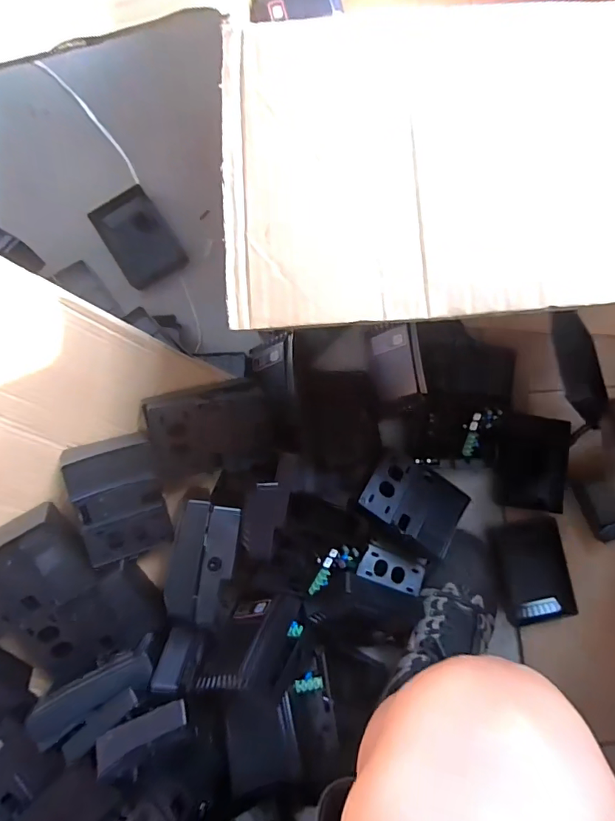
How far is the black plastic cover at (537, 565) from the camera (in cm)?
62.4
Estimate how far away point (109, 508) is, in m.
0.497
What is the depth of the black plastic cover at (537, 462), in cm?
64.3
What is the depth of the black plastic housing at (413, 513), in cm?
57.7
